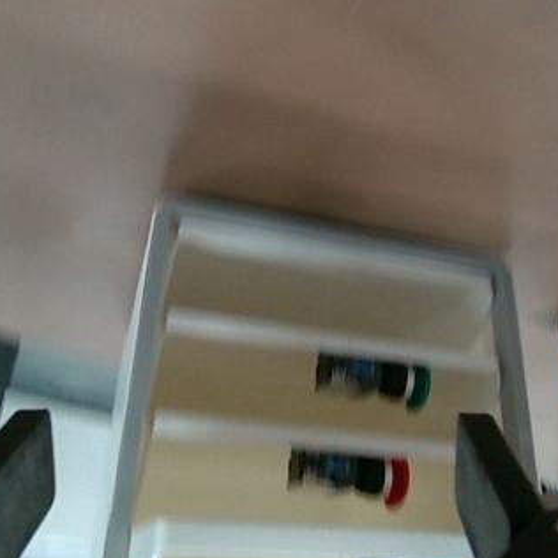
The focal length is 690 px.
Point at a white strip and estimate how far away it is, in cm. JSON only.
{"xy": [188, 324], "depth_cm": 45.2}
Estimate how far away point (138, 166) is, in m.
0.47
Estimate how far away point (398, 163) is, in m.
0.44
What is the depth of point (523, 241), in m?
0.52
